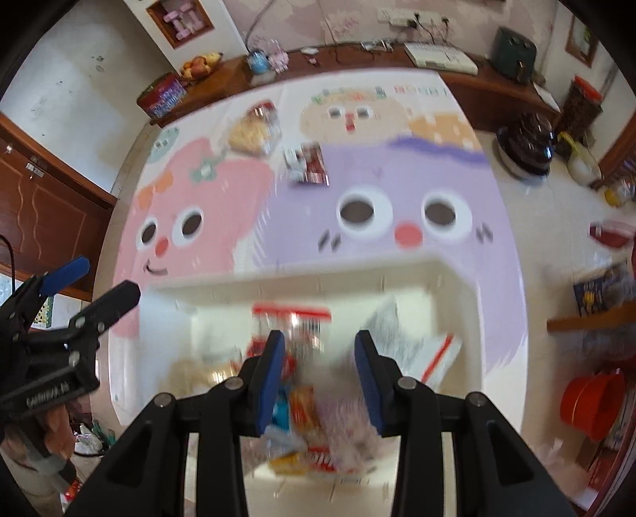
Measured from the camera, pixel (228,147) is 14 inches away.
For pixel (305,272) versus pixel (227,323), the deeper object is pixel (227,323).
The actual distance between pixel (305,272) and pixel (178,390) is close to 9 inches.
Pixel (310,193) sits 12 inches from the camera.
